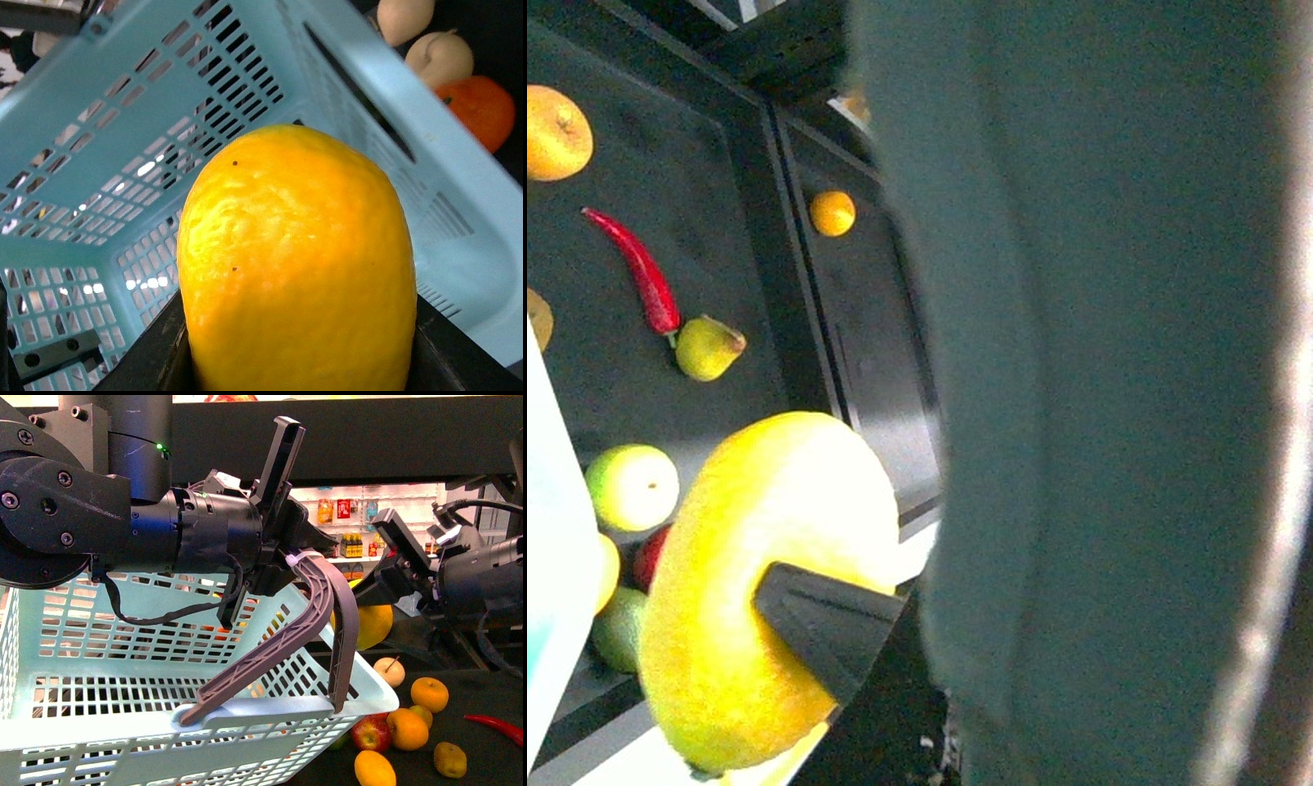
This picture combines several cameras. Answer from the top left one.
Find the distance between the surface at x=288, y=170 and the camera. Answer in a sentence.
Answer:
It's 71 millimeters away.
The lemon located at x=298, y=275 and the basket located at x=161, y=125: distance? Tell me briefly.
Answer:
Just about 296 millimeters.
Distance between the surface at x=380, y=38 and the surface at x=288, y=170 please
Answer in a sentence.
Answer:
That's roughly 141 millimeters.
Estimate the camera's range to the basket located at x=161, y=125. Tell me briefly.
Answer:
Looks like 337 millimeters.
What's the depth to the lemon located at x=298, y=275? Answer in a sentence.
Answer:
It's about 66 millimeters away.
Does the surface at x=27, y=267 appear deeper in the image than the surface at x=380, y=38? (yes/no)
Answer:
Yes
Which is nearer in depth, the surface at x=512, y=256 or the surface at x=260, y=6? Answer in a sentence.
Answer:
That's the surface at x=512, y=256.
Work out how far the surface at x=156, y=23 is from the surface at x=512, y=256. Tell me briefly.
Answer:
Around 247 millimeters.
